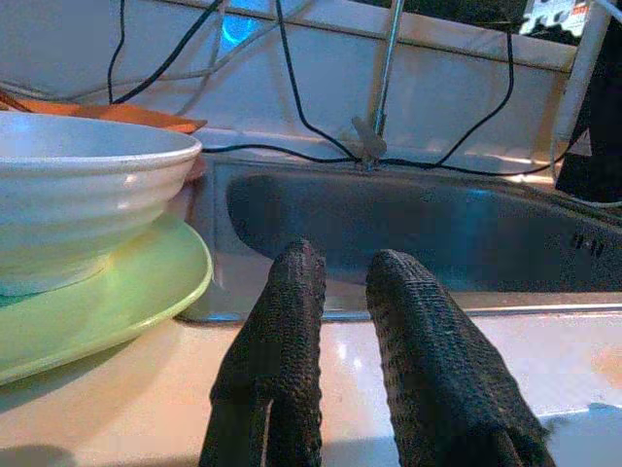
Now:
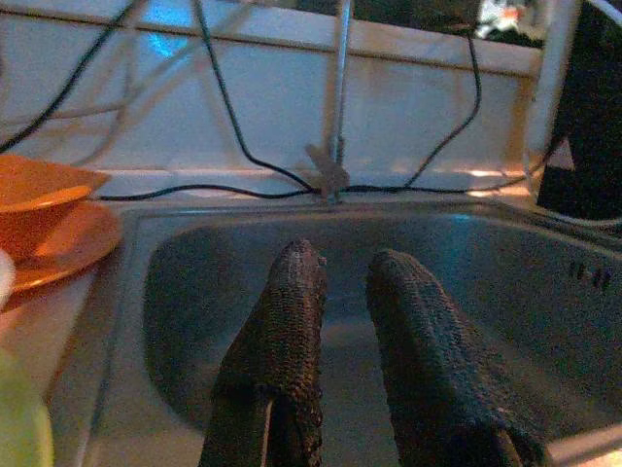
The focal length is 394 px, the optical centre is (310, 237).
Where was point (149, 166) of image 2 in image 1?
[223, 126]
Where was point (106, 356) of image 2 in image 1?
[212, 226]
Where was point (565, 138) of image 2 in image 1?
[587, 128]
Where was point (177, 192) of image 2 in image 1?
[243, 149]
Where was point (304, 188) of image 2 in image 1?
[348, 156]
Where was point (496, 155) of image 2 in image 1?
[525, 143]
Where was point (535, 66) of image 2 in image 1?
[569, 62]
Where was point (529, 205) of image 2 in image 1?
[550, 189]
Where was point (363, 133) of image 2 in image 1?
[404, 113]
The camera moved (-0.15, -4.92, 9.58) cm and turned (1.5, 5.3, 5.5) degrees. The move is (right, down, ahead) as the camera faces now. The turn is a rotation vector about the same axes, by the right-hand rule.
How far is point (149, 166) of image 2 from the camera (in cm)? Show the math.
Match in image 1: (223, 126)
Lens distortion: small
Corrected for the turn = (223, 126) rotated by (-1.5, -5.3, -5.5) degrees = (175, 145)
Disparity in x = 175 - 149 = 26 px
Pixels from centre = 175 - 310 = -135 px
Depth = (focal length × move right - pixels from centre × move ahead) / disparity = (394 × (-0.15) - (-135) × 9.58) / 26 = (-59.1 - (-1293.3)) / 26 = 1234.2 / 26 = 47.5 cm
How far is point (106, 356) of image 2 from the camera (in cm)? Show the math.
Match in image 1: (212, 226)
Lens distortion: small
Corrected for the turn = (212, 226) rotated by (-1.5, -5.3, -5.5) degrees = (172, 248)
Disparity in y = 248 - 356 = -108 px
Pixels from centre = 248 - 237 = 11 px
Depth = (focal length × move down - pixels from centre × move ahead) / disparity = (394 × (-4.92) - 11 × 9.58) / (-108) = (-1938.48 - 105.38) / (-108) = -2043.86 / (-108) = 18.9 cm
